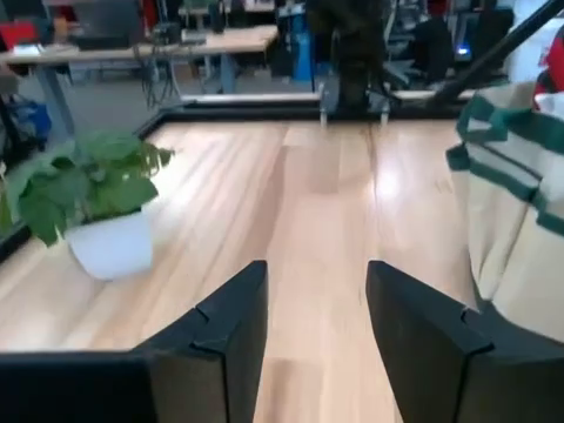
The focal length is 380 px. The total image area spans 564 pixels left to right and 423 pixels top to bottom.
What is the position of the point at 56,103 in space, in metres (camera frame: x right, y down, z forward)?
(-1.558, -0.744, 2.632)

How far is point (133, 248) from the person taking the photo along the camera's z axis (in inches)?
13.93

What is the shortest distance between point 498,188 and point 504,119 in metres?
0.048

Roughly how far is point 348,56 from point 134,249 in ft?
1.573

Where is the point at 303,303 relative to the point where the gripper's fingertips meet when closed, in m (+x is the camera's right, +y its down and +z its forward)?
(0.007, 0.058, 0.214)

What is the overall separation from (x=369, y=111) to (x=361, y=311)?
0.466 metres

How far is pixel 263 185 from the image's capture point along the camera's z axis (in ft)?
1.674

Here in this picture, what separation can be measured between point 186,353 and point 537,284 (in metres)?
0.259

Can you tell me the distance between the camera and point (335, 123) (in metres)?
0.688

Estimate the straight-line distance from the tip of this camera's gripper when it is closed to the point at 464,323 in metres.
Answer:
0.047

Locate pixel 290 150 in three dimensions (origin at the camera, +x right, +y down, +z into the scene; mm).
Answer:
(14, -94, 597)

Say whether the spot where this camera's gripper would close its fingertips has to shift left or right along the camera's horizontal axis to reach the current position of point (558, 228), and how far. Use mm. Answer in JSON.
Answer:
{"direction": "right", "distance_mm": 151}

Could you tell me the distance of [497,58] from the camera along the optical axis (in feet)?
1.994

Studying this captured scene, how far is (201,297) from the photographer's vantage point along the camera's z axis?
0.337 meters

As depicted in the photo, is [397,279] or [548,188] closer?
[397,279]

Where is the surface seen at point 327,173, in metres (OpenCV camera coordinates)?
(0.062, -0.052, 0.526)

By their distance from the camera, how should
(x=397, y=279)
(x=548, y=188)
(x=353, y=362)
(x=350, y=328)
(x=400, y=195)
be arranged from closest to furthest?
(x=397, y=279) → (x=548, y=188) → (x=353, y=362) → (x=350, y=328) → (x=400, y=195)

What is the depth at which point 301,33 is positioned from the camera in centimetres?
53.6

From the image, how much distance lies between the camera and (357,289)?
0.333m

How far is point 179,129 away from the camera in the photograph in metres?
0.714

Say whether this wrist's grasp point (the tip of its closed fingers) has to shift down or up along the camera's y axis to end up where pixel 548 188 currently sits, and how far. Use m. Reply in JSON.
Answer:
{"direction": "up", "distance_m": 0.034}

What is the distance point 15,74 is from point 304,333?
3.202 m

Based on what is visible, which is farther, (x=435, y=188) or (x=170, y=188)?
(x=170, y=188)

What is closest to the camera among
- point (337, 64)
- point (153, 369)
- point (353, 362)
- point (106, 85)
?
point (153, 369)

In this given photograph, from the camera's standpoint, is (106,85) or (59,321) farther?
(106,85)

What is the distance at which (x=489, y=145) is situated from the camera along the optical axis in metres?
0.265

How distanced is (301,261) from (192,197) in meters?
0.193
